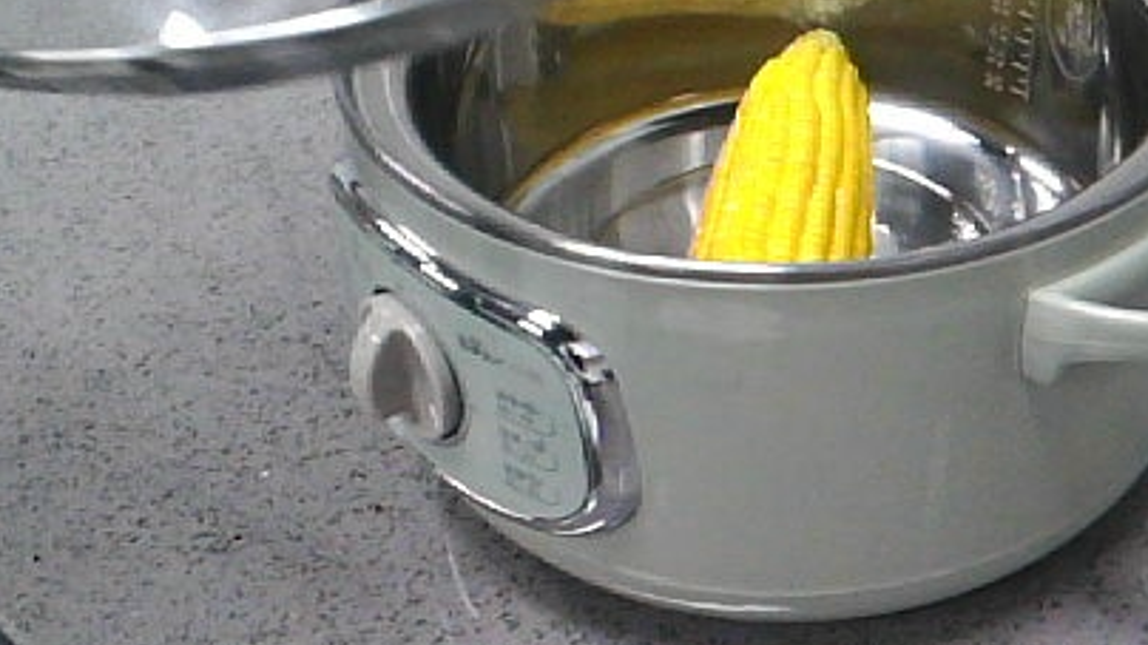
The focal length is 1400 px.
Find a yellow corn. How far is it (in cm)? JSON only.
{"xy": [785, 154], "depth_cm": 40.3}
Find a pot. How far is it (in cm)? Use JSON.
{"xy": [802, 453], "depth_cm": 32.4}
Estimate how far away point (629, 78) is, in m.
0.48
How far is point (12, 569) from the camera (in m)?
0.43
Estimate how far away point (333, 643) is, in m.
0.40
